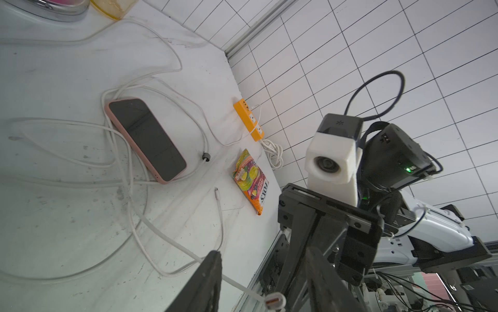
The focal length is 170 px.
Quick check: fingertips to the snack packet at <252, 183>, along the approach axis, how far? Roughly 36.8 centimetres ahead of the tips.
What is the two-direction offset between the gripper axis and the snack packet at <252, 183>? Move the gripper 0.9 centimetres left and 21.6 centimetres down.
